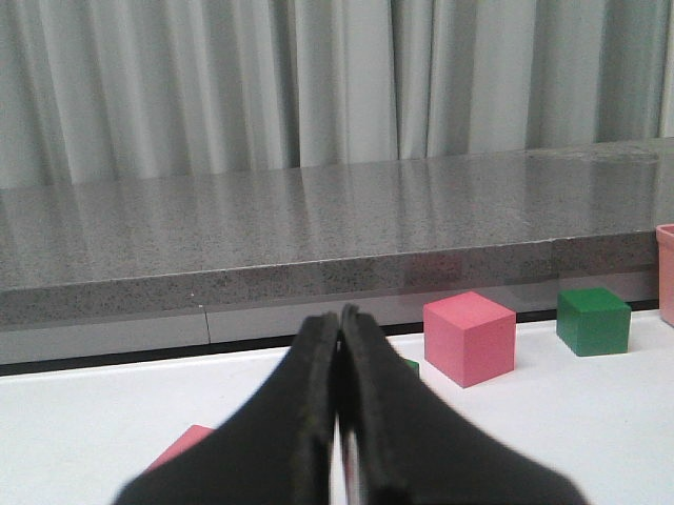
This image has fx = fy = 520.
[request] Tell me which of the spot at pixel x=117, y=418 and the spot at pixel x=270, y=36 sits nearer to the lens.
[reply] Should be the spot at pixel x=117, y=418.
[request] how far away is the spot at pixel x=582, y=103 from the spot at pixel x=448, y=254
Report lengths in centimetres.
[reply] The distance is about 84.2cm.
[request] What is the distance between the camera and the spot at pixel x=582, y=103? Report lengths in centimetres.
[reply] Roughly 118.5cm from the viewpoint.
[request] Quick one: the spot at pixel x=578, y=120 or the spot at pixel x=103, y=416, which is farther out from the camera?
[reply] Looks like the spot at pixel x=578, y=120.
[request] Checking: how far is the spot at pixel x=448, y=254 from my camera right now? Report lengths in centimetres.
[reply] Depth: 54.0cm.
